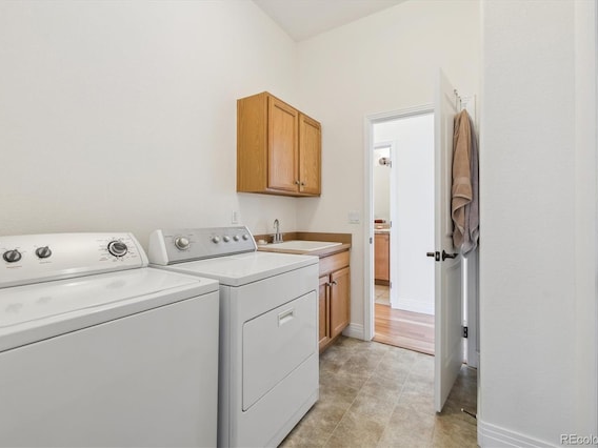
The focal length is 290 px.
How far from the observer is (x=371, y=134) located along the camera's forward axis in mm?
2743

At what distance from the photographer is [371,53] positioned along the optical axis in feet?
8.96

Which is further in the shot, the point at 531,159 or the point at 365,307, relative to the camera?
the point at 365,307

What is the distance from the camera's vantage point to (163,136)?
179cm

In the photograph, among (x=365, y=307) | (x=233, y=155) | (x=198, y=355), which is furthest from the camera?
(x=365, y=307)

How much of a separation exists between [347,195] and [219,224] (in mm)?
1274

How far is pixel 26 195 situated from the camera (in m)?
1.26

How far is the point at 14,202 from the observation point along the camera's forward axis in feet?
4.03

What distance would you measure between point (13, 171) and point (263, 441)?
1604mm

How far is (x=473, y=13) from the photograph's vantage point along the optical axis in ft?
7.47

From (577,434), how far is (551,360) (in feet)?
0.94

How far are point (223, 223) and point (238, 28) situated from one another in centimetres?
158

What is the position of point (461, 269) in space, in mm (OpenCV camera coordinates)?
(1232, 348, 2265)

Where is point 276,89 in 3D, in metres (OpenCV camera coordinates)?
(-0.22, -1.28, 2.80)

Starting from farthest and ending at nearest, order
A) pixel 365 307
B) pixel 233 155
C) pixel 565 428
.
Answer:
pixel 365 307 → pixel 233 155 → pixel 565 428

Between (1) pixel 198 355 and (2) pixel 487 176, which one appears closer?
(1) pixel 198 355

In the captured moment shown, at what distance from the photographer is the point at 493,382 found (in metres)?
1.46

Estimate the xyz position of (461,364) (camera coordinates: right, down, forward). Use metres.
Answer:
(1.23, 1.06, 2.25)

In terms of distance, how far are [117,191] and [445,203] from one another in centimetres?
188

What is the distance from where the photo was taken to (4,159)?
3.94ft

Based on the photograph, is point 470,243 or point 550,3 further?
point 470,243

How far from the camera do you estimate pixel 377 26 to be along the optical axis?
2694mm

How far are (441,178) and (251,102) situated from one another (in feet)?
4.86
